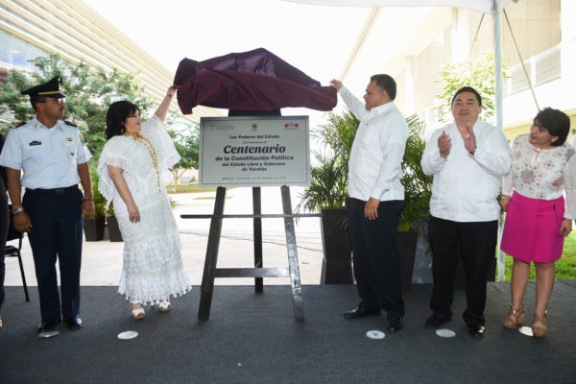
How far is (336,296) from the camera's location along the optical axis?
11.1 feet

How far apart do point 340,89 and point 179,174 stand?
32079 millimetres

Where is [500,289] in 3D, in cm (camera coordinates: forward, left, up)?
(349, -195, -89)

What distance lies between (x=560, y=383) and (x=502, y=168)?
120 cm

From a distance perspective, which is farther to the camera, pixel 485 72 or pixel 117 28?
pixel 117 28

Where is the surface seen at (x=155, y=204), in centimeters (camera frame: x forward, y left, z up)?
(285, 99, -10)

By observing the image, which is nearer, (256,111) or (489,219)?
(489,219)

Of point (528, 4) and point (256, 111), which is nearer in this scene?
point (256, 111)

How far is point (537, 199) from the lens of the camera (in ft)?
8.19

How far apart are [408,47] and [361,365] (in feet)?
55.4

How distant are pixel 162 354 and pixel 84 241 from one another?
17.8 ft

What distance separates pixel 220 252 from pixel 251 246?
636 millimetres

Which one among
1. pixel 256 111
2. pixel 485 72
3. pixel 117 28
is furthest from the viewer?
pixel 117 28

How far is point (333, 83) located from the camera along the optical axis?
2.96 metres

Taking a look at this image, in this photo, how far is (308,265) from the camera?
16.7 feet

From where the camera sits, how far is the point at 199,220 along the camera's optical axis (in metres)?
10.3

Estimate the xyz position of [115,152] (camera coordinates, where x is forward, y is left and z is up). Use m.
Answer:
(2.66, 1.20, 0.28)

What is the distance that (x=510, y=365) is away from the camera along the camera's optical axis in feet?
6.99

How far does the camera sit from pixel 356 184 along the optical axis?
8.74 ft

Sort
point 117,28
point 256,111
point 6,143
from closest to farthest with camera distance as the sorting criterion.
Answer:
point 6,143 < point 256,111 < point 117,28

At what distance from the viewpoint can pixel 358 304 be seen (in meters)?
3.05

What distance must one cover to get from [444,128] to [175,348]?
229 centimetres

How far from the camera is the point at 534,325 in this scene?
252 centimetres
